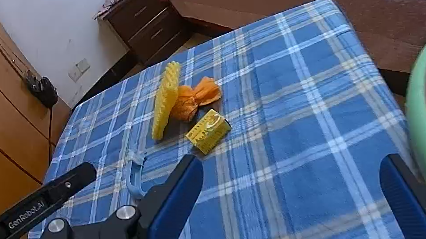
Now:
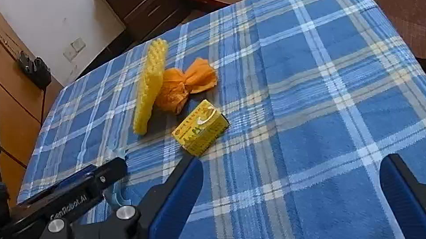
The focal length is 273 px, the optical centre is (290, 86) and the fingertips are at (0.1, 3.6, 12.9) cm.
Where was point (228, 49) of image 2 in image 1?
[229, 69]
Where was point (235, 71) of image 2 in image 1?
[235, 86]
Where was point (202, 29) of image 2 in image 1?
[207, 53]
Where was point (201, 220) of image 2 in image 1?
[209, 200]
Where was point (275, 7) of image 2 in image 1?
[267, 33]
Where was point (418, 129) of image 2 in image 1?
[375, 125]
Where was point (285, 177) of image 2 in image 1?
[273, 164]
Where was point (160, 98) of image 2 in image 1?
[175, 109]
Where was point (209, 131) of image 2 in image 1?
[215, 133]
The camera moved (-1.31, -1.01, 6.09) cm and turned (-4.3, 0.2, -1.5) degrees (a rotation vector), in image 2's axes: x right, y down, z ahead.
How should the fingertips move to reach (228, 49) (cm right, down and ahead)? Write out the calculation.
Same point in image 1: (229, 69)
Lens distortion: small
Without the rotation = (229, 69) rotated by (4.3, -0.2, 1.5) degrees = (228, 47)
Disparity in y = 47 - 49 = -2 px, too small to triangulate
Estimated depth ≈ 28.8 cm
Right of the camera = (x - centre x) · depth / focal length = (228 - 290) · 28.8 / 273 = -6.5 cm
Down from the camera = (y - centre y) · depth / focal length = (49 - 86) · 28.8 / 273 = -3.9 cm
From the fingertips = (right, down, depth) - fingertips = (-6.5, -3.9, 28.8) - (0.1, 3.6, 12.9) = (-6.6, -7.5, 15.9) cm
Would closing now pinch that exact spot? no
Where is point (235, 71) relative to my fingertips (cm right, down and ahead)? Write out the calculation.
Same point in image 1: (235, 86)
Lens distortion: small
Without the rotation = (235, 86) rotated by (4.3, -0.2, 1.5) degrees = (234, 64)
Disparity in y = 64 - 71 = -7 px, too small to triangulate
Estimated depth ≈ 26.0 cm
Right of the camera = (x - centre x) · depth / focal length = (235 - 290) · 26.0 / 273 = -5.2 cm
Down from the camera = (y - centre y) · depth / focal length = (71 - 86) · 26.0 / 273 = -1.4 cm
From the fingertips = (right, down, depth) - fingertips = (-5.2, -1.4, 26.0) - (0.1, 3.6, 12.9) = (-5.3, -5.0, 13.1) cm
Would closing now pinch that exact spot? no
